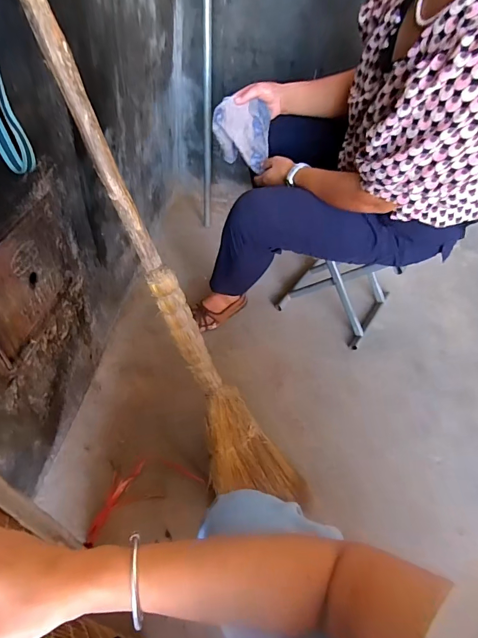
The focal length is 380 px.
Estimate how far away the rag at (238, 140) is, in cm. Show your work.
Edge pixels: (256, 99), (256, 174)
True size ≈ 18.7 cm
Apparent size = 174 − 99 = 75 px
Distance from the camera = focal length × true size ÷ apparent size = 380 × 18.7 ÷ 75 = 94.7 cm
